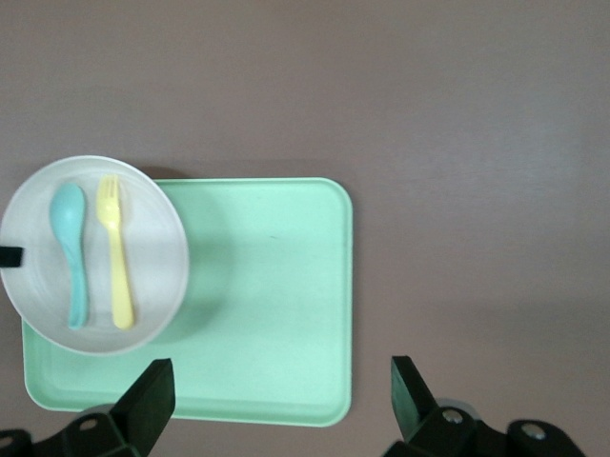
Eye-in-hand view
Estimate how far from the lens the point at x=87, y=120 is.
~402 mm
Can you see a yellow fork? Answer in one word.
Yes
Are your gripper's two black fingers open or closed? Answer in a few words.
Open, spread apart
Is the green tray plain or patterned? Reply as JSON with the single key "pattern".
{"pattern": "plain"}
Tell me how far into the scene the tray near x=267, y=286 sits, measured from the camera.
~391 mm
